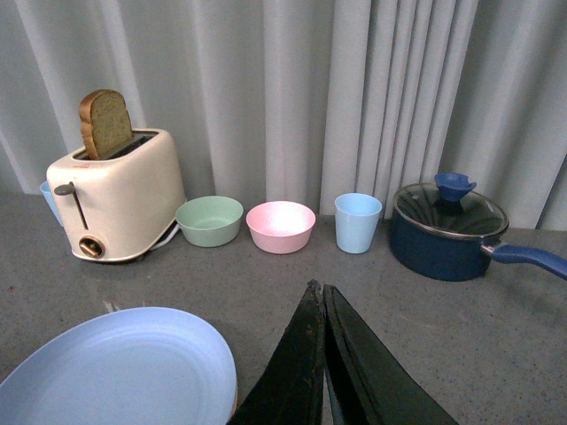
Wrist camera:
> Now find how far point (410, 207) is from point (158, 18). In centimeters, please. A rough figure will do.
I'd say 51cm.
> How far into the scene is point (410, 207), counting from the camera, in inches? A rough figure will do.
The camera is 21in from point (410, 207).
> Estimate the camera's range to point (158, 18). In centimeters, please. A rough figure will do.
Roughly 57cm.
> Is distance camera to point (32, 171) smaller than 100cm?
yes
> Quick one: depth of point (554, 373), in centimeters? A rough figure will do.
The depth is 39cm.
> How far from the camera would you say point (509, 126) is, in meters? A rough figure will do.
The camera is 0.57m from point (509, 126).
